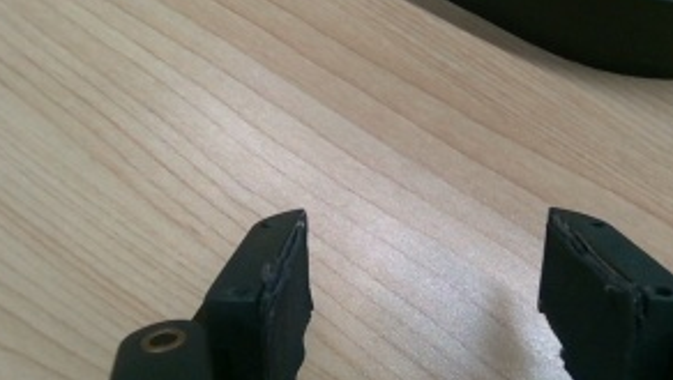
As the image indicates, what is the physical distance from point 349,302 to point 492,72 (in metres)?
0.08

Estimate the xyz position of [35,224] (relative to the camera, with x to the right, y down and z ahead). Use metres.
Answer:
(-0.084, 0.010, 0.149)

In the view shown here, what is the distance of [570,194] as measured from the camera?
0.14m

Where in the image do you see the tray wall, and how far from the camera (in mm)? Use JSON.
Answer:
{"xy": [634, 31], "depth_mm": 135}

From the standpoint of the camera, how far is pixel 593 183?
136 millimetres

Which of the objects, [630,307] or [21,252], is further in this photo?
[21,252]

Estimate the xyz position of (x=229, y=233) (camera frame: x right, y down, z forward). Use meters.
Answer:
(-0.029, 0.012, 0.141)

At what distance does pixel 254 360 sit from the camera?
0.07m

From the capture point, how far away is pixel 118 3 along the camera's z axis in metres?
0.18

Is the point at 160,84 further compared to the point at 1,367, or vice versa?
the point at 160,84

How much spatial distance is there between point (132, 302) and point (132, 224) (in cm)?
2.3

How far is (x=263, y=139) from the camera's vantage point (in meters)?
0.15

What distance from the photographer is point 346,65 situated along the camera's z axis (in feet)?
0.53

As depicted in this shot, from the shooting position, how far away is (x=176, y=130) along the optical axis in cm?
15.8

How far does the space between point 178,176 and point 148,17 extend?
63mm

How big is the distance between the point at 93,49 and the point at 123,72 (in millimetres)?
15

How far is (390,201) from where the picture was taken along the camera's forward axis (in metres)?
0.14
